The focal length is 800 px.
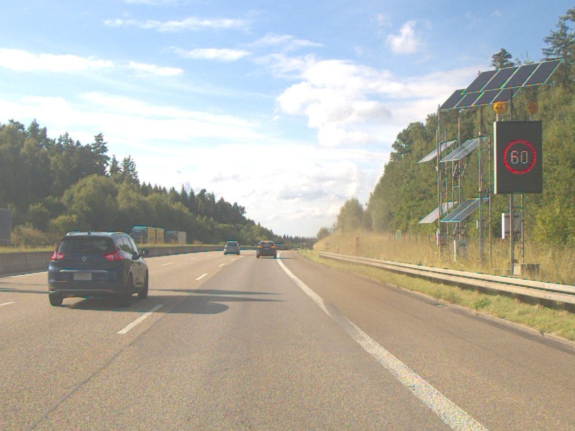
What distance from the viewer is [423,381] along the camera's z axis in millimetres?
9022

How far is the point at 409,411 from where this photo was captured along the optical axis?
741 cm

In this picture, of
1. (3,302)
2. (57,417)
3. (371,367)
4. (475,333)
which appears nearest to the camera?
(57,417)

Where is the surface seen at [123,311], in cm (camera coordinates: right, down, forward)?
(-357, 199, 1736)

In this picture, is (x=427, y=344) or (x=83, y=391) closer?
(x=83, y=391)

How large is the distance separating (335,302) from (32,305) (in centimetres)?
759

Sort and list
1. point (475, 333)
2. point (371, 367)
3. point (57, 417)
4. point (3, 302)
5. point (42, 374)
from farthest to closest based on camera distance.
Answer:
point (3, 302) > point (475, 333) > point (371, 367) > point (42, 374) > point (57, 417)

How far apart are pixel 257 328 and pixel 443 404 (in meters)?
6.84

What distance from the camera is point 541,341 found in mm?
13457

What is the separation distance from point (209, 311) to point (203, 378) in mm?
8716

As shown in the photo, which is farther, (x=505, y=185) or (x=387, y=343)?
(x=505, y=185)

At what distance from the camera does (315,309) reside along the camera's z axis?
18.6 metres

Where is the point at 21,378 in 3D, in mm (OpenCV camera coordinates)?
(-2932, 1719, 8744)

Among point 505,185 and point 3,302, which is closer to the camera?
point 3,302

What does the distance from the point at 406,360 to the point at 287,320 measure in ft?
18.0

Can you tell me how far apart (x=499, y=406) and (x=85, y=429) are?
3840 mm

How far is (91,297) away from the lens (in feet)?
52.5

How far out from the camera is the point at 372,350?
1159 cm

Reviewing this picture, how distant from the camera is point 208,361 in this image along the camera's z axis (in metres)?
10.3

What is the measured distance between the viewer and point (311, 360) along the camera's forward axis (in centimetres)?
1041

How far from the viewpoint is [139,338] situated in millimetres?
12406

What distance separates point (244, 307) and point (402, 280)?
447 inches

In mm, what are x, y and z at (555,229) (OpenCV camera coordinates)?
(12867, 634, 39091)
